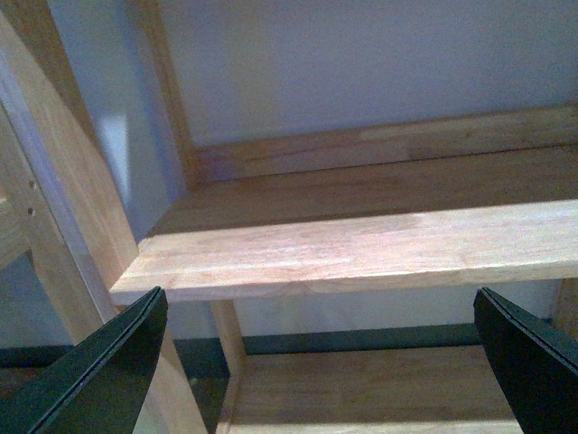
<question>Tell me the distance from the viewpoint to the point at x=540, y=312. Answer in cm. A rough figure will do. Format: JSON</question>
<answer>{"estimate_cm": 67}</answer>
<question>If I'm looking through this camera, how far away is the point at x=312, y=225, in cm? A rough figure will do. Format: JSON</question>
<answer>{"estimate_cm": 40}</answer>
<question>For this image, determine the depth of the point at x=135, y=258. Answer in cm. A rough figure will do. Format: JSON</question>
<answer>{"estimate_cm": 38}</answer>
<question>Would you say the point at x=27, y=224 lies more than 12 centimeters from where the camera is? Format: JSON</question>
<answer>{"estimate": true}</answer>
